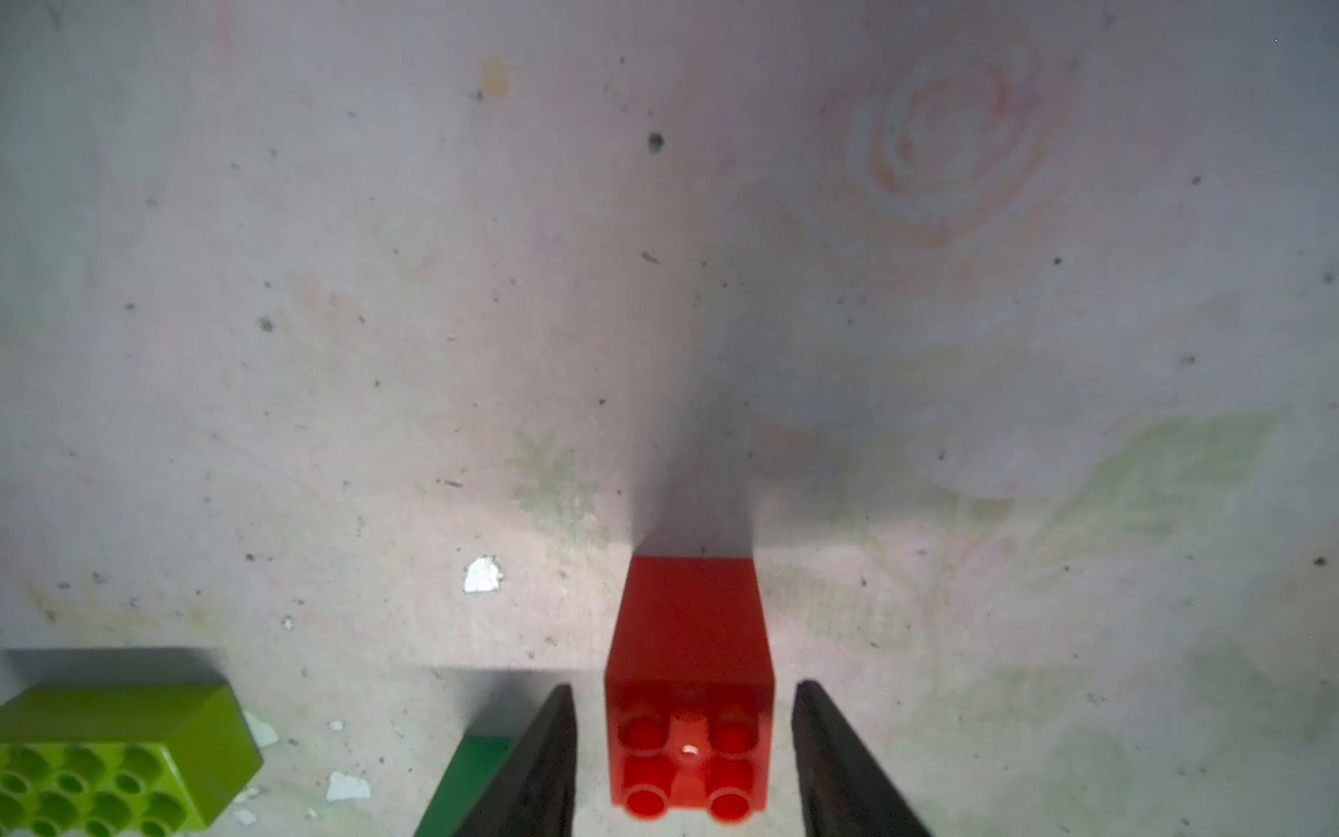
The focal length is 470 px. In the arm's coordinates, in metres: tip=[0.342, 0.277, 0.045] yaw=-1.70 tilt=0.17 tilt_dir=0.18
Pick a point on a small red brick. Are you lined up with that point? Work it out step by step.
Small red brick: at (687, 631)
Going straight down, the gripper lands at: (679, 700)
Error right in the image ≈ 0.000 m
Error up in the image ≈ 0.013 m
Image right, in the arm's axes = (cos(yaw), sin(yaw)) = (cos(-1.70), sin(-1.70)) = (-0.129, -0.992)
Image up, in the arm's axes = (-sin(yaw), cos(yaw)) = (0.992, -0.129)
Move = error right × image right + error up × image up = 0.000 × (-0.129, -0.992) + 0.013 × (0.992, -0.129) = (0.013, -0.002) m
Goal = tip + move = (0.342, 0.277) + (0.013, -0.002) = (0.355, 0.275) m
Length of the move = √(0.013² + (-0.002)²) = 0.013 m
Lined up (within 0.02 m)? 0.013 < 0.02, so yes
